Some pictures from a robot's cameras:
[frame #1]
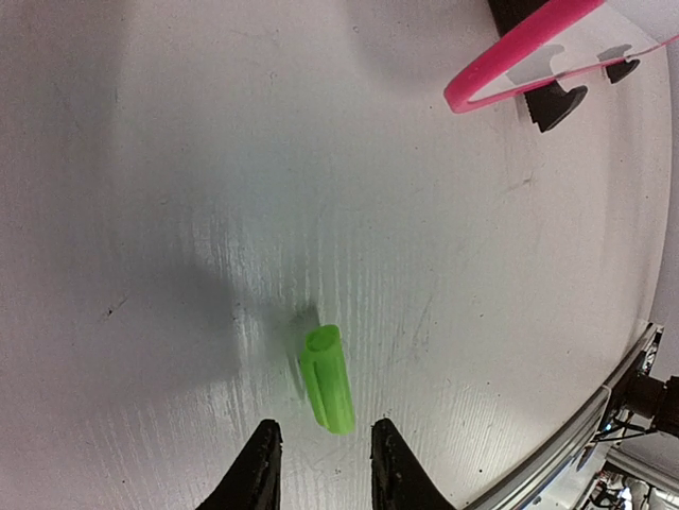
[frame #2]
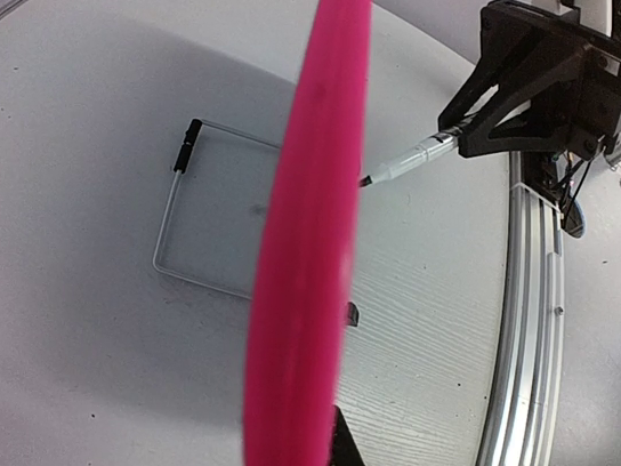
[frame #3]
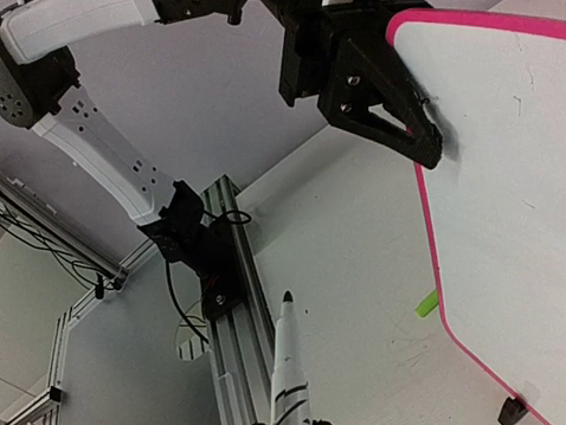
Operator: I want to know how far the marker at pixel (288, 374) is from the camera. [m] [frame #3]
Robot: ~0.104 meters.
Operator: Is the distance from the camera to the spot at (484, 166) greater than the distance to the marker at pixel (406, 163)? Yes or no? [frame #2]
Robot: Yes.
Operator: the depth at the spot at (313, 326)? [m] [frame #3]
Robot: ~0.460 meters.
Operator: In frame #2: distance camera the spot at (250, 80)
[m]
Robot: ~0.405 meters.
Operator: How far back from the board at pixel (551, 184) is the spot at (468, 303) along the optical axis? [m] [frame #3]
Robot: ~0.124 meters.
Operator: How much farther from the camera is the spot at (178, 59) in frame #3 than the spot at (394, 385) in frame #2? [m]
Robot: 0.301 meters.
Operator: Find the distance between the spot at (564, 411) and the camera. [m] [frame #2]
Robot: ~0.355 meters.
